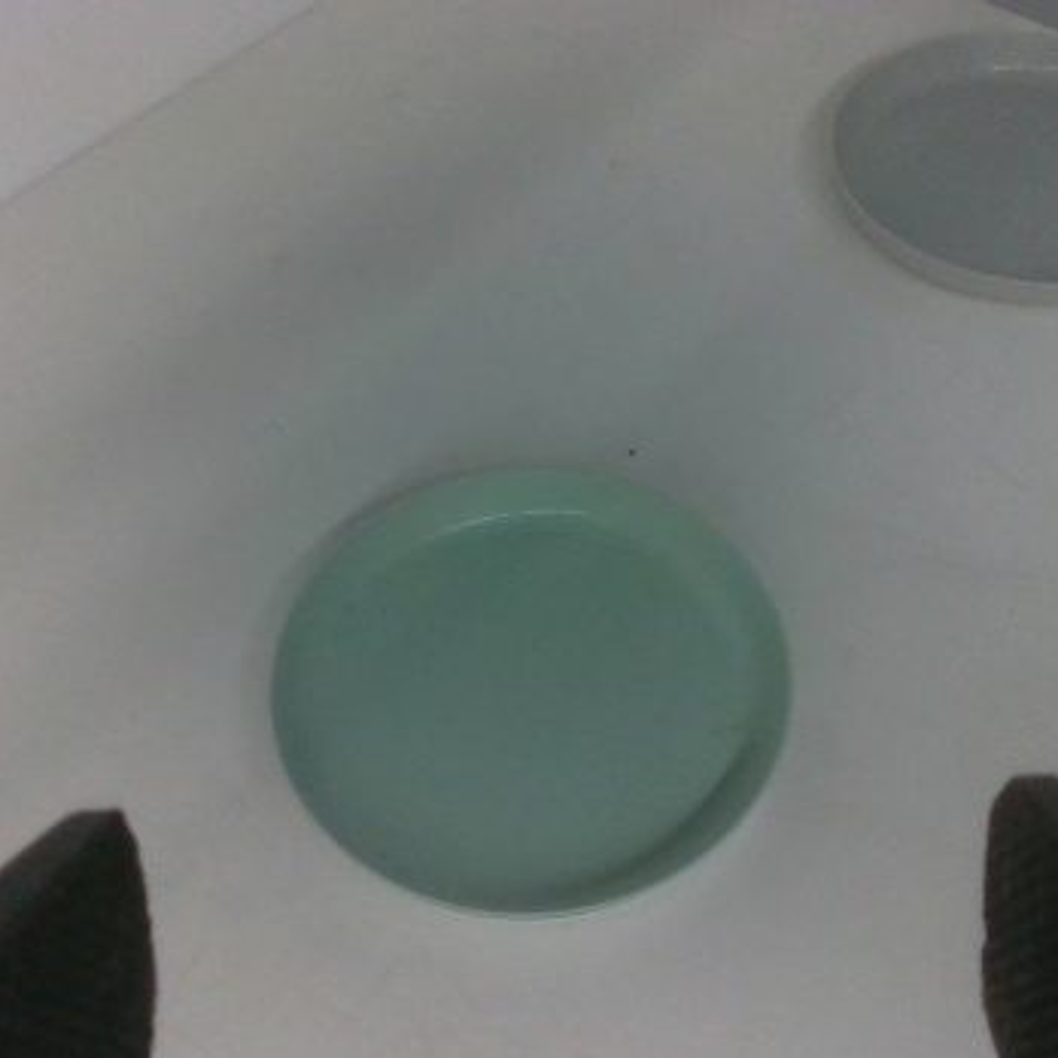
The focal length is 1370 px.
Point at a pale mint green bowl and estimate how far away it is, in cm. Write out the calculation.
Pixel: (533, 691)
Edge pixels: (272, 691), (788, 691)
Apparent size = 788 - 272 = 516 px
Actual size: about 18.9 cm
Distance from the camera = focal length * actual size / apparent size = 1370 * 18.9 / 516 = 50.2 cm
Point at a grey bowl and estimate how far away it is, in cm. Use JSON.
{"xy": [1035, 165], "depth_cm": 67.5}
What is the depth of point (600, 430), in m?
0.604
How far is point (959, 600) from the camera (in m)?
0.531
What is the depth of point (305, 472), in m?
0.601
